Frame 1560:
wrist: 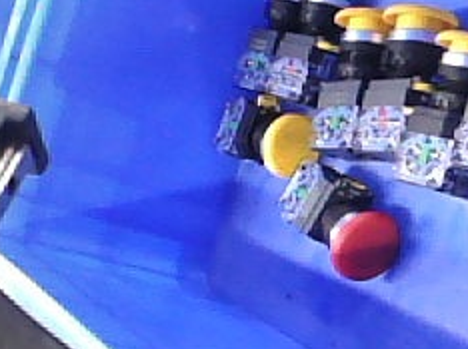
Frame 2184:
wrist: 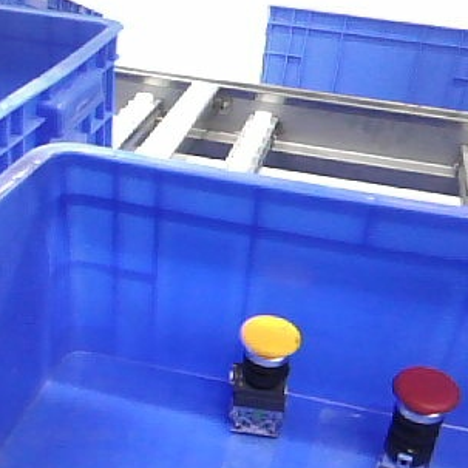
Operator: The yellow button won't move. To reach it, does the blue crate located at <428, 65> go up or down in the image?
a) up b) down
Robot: b
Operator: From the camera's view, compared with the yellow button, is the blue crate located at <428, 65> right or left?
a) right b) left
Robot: a
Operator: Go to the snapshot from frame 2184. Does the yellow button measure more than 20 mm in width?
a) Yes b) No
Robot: a
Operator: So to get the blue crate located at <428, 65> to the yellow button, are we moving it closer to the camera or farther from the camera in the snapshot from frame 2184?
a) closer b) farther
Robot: a
